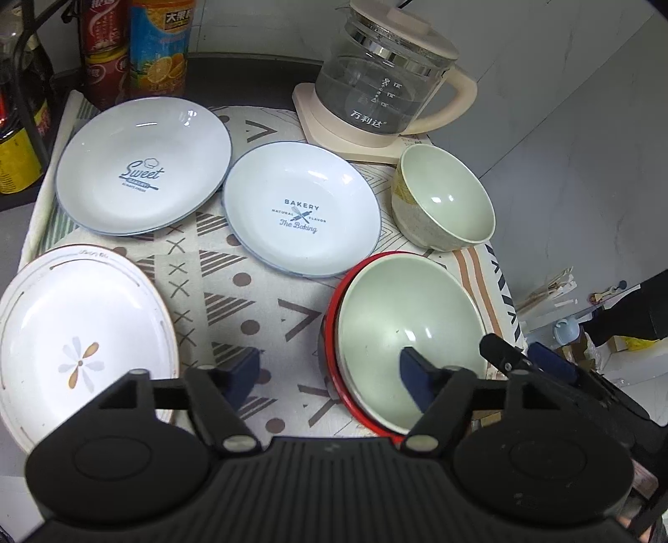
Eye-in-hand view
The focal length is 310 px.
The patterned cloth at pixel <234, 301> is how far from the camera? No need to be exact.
11 inches
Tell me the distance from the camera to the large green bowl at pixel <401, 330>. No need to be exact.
12 inches
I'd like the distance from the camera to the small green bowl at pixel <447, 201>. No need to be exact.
16 inches
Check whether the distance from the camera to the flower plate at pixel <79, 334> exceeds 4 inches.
Yep
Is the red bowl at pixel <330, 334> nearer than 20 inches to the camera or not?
Yep
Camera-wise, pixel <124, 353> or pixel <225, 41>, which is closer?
Pixel <124, 353>
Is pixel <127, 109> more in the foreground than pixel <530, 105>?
Yep
